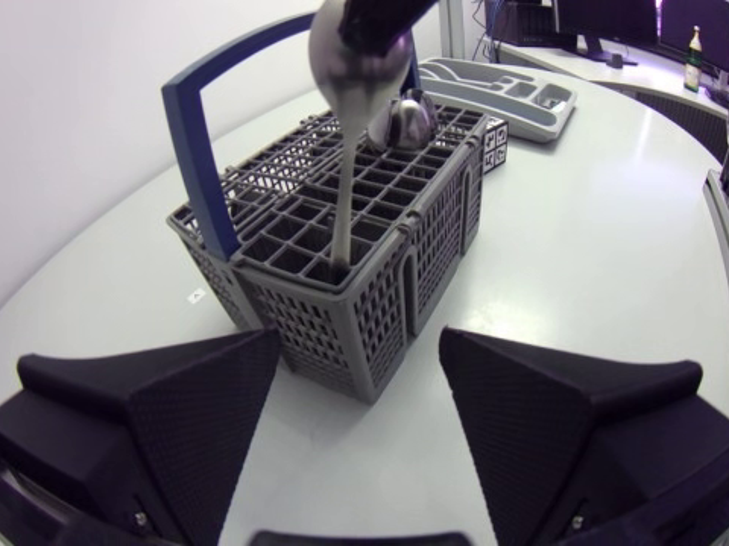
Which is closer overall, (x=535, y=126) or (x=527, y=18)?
(x=535, y=126)

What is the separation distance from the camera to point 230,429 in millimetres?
66

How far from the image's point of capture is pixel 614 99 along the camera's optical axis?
0.599m

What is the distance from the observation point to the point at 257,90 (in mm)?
683

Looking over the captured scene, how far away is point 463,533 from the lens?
5.87 inches

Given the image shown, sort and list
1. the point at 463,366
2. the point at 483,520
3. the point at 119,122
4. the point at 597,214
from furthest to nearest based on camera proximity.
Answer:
the point at 119,122 > the point at 597,214 > the point at 483,520 > the point at 463,366

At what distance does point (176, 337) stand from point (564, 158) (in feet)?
1.728

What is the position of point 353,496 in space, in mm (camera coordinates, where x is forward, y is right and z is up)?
(178, -6, -137)

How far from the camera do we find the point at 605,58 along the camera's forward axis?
935 mm

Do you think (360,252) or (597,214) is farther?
(597,214)

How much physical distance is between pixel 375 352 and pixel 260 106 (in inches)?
28.31

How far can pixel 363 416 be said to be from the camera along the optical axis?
8.56 inches

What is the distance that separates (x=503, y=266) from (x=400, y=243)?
0.171 m

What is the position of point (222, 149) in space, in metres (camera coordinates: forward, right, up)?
(0.583, -0.270, 0.231)

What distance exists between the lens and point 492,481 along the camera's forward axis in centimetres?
7.3

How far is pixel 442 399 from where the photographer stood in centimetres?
21.8

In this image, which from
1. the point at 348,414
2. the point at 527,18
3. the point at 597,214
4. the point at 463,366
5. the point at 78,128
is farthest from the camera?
the point at 527,18

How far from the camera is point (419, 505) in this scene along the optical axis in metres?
0.169

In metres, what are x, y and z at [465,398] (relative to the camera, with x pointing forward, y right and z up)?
(0.090, 0.028, -0.036)

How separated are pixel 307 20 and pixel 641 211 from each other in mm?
412

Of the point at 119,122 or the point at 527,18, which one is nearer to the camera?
the point at 119,122

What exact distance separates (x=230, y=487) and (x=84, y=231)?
0.623m
